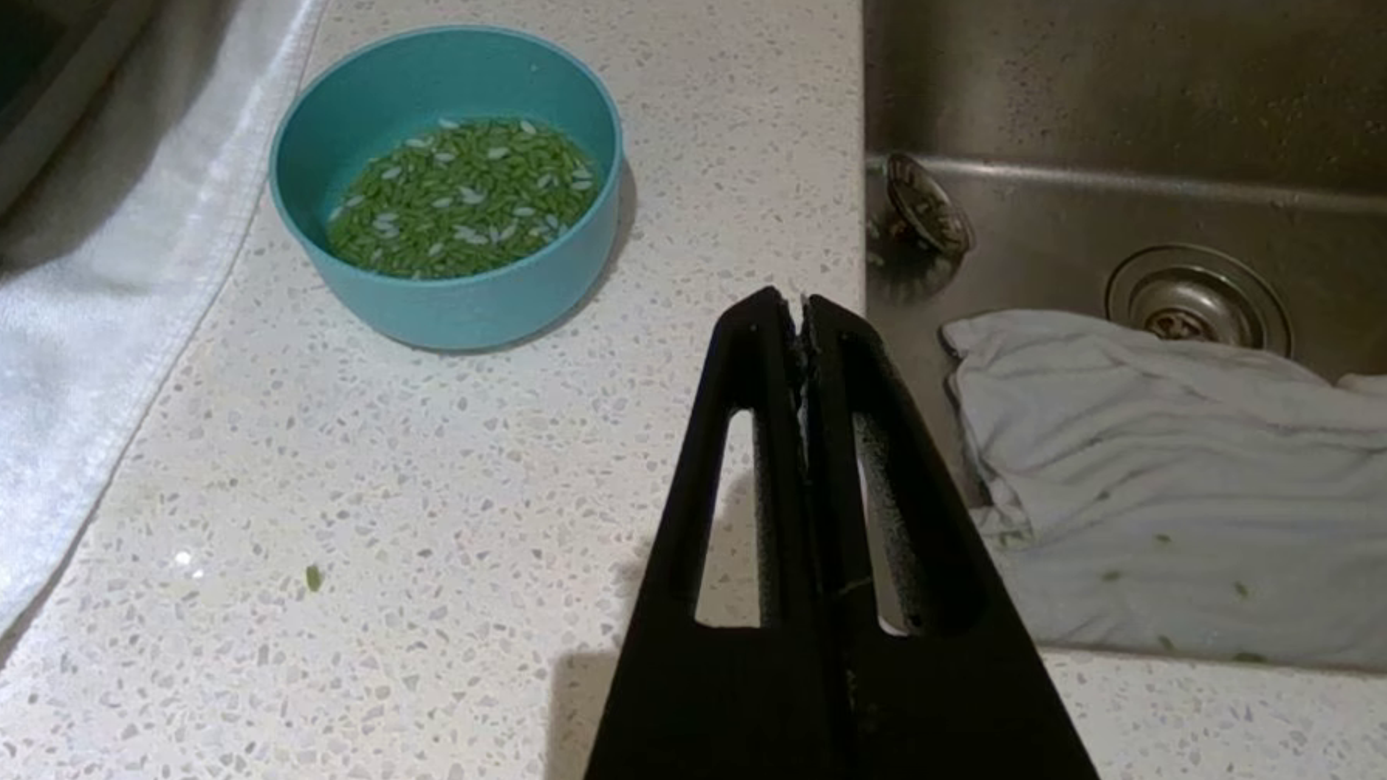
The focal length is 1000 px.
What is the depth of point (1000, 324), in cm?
60.4
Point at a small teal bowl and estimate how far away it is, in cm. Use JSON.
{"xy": [424, 76], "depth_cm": 35.7}
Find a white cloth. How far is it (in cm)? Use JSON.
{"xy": [1250, 509], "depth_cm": 55.2}
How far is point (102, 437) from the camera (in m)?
0.327
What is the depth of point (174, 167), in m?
0.390
